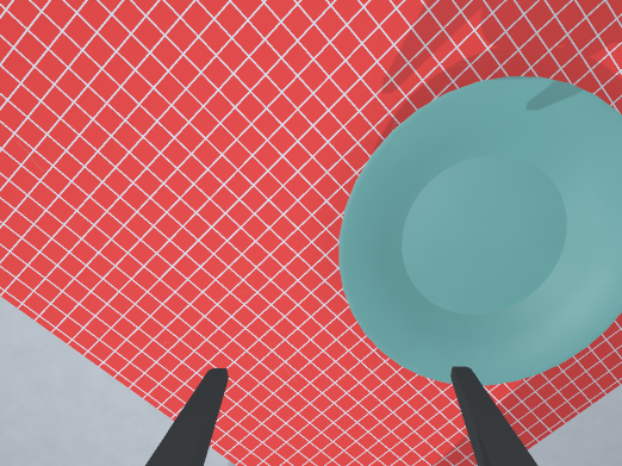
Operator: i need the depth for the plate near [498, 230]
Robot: 0.208 m or so.
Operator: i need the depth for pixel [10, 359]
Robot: 1.219 m or so.
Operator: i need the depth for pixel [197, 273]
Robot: 0.223 m or so.
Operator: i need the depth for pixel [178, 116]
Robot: 0.199 m or so.
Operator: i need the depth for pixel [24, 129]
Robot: 0.202 m or so.
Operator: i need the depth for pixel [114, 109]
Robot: 0.199 m or so.
